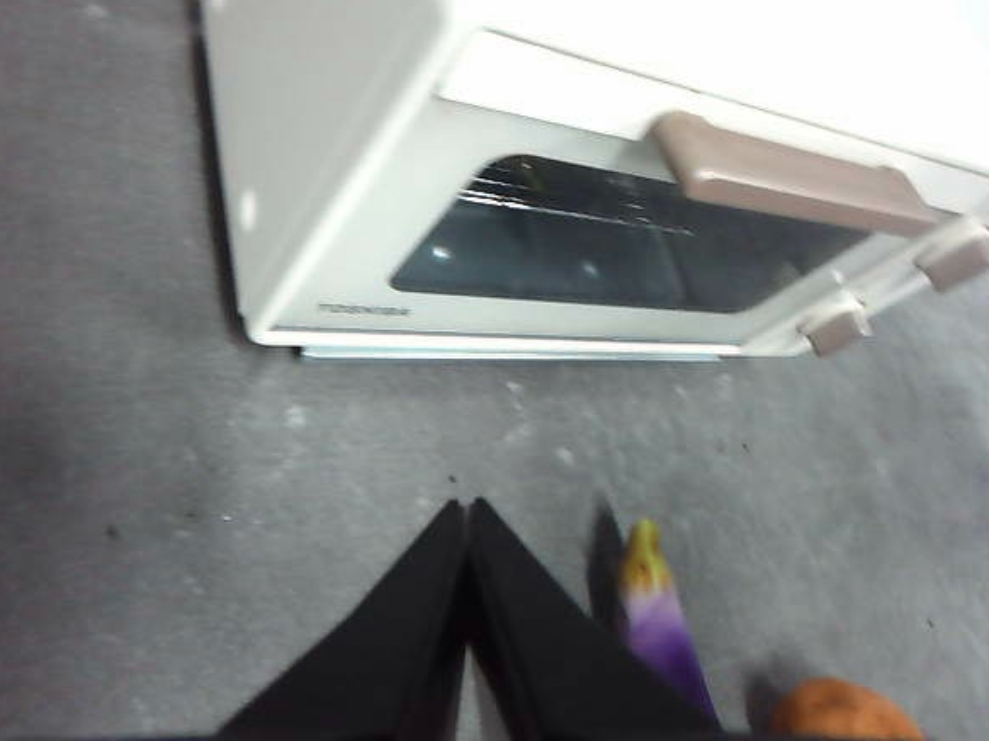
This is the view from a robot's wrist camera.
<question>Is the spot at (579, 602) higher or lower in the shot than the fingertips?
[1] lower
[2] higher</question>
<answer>[1]</answer>
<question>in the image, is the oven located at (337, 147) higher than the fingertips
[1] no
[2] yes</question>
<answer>[2]</answer>
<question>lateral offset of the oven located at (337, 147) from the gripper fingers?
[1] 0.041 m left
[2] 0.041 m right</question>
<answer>[1]</answer>
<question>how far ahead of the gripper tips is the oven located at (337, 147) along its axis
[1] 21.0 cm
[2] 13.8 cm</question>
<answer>[2]</answer>
